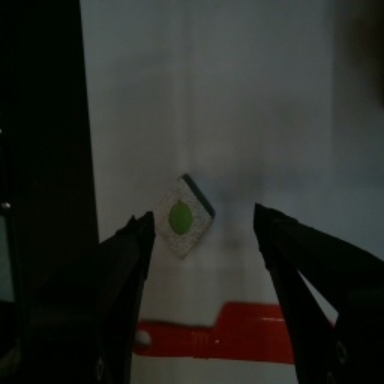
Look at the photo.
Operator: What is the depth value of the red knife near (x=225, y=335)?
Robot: 18.7 cm
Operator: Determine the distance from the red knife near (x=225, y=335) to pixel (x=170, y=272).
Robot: 5.9 cm
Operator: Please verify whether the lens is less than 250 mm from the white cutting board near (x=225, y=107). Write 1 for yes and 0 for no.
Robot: 1
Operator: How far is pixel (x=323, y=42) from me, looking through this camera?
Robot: 15.3 cm
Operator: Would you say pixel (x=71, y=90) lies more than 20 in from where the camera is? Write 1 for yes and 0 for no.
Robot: 0
